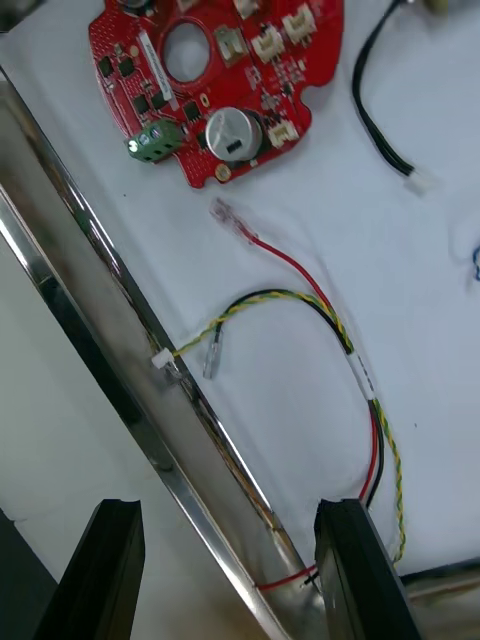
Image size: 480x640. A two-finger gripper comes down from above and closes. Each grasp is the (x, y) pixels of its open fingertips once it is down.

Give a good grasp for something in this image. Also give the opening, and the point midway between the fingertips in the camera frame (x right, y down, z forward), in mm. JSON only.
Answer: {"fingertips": [[136, 104], [181, 181]], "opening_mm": 32, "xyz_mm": [-27, -66, 147]}

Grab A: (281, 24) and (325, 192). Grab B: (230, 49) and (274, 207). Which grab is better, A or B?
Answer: B

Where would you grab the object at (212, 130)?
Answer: [[226, 76], [266, 187]]

